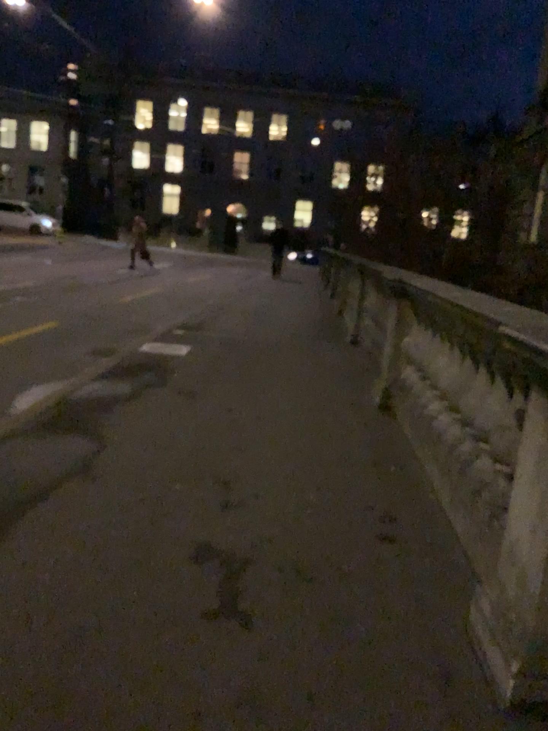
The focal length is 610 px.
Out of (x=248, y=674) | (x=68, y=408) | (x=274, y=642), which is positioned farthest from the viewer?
(x=68, y=408)

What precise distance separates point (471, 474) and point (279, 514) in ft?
2.98

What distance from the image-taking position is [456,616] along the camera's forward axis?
7.18ft

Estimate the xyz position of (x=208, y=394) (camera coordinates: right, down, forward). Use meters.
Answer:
(-0.52, 0.29, 4.92)

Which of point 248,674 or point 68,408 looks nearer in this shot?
point 248,674

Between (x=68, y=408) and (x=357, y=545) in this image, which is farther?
(x=68, y=408)

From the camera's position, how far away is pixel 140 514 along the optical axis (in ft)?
9.22

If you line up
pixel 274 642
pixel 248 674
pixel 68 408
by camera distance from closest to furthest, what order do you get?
pixel 248 674 < pixel 274 642 < pixel 68 408

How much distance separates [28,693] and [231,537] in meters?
1.08

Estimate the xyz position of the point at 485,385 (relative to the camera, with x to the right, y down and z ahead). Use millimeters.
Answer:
(987, 130, 2846)

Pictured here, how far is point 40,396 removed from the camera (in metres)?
4.73

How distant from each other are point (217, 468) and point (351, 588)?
4.22 ft

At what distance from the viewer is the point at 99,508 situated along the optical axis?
2.84 meters

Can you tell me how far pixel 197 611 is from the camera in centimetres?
211

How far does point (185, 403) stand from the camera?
466 cm

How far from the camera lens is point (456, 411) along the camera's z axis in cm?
322

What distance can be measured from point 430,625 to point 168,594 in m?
0.93

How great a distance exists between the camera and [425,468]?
137 inches

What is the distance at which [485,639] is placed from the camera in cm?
196

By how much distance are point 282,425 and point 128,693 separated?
103 inches

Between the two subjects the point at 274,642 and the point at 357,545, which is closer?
the point at 274,642

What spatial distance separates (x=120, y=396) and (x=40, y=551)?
7.73 ft

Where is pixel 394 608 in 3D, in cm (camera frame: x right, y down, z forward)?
(44, 91, 222)
